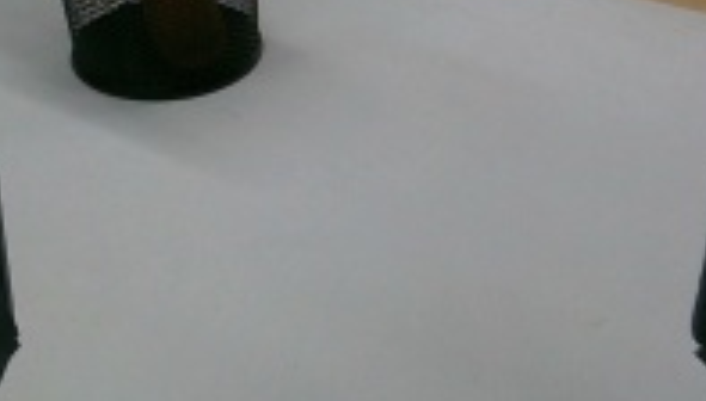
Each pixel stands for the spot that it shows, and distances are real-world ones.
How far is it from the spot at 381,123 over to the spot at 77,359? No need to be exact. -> roughly 146 mm
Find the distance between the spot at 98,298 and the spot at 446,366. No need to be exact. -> roughly 100 mm
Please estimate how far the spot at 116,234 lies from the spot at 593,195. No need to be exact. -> roughly 159 mm
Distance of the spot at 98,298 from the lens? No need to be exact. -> roughly 224 mm
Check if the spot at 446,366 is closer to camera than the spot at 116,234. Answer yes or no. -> yes
